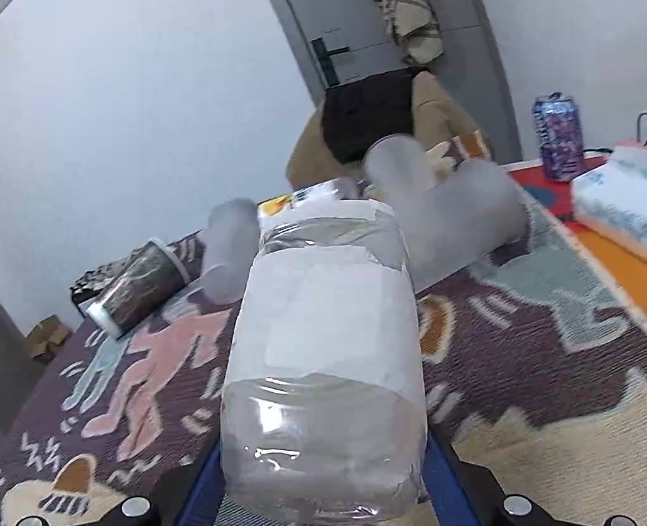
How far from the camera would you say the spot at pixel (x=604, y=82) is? Approximately 32.3 in.
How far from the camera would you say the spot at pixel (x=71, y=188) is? Approximately 71.5 in.
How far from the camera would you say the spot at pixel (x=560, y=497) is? Approximately 5.3 in.
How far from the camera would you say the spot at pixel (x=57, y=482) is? Approximately 10.2 in.
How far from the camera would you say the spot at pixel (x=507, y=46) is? Approximately 53.6 in.
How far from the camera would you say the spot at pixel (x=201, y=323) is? Approximately 16.6 in.
